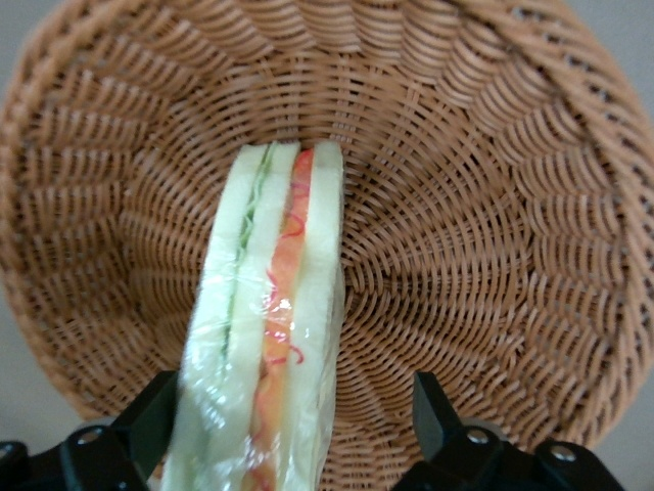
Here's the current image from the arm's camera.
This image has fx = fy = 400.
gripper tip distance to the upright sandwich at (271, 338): 3.5 centimetres.
